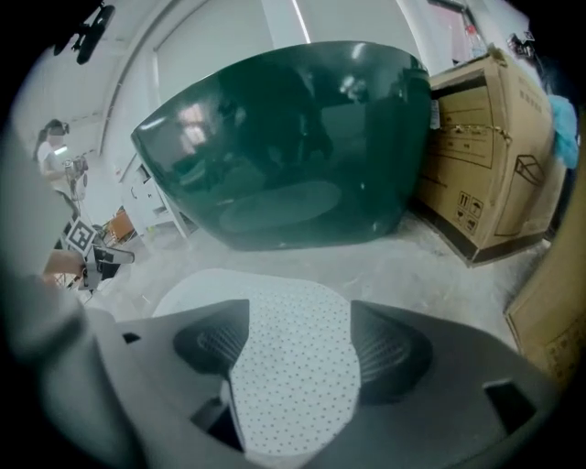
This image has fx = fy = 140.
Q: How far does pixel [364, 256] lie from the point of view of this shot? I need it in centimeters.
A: I'd estimate 39.8 cm.
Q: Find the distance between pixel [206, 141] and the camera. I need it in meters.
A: Roughly 0.263 m from the viewpoint.
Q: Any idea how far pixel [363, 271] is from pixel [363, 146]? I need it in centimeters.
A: I get 31.3 cm.
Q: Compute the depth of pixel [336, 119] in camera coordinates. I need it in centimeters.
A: 22.8 cm, roughly.
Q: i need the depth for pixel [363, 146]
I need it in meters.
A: Maybe 0.256 m.
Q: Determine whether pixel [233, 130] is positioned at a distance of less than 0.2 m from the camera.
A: No
